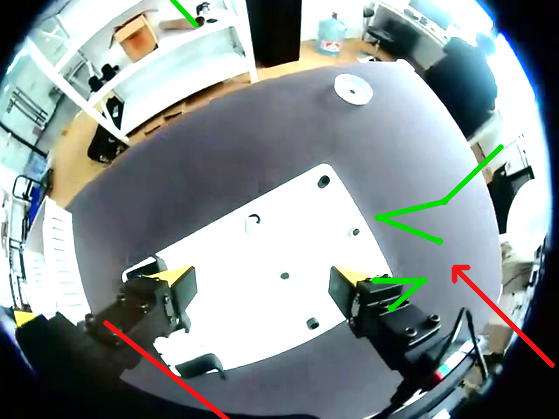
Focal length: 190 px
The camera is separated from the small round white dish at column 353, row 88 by 23.0cm.
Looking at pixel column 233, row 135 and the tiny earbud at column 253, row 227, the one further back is pixel column 233, row 135.
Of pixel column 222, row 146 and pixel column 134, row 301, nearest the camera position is pixel column 134, row 301.
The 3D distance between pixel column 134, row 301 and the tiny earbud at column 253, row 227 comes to 10.7cm.
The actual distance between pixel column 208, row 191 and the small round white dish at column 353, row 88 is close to 26.7cm.
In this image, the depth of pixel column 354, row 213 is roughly 18.1cm.
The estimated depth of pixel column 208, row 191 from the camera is 20.2cm.
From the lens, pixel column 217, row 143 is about 21.7cm away.
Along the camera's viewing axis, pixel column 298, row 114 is 22.2cm out.
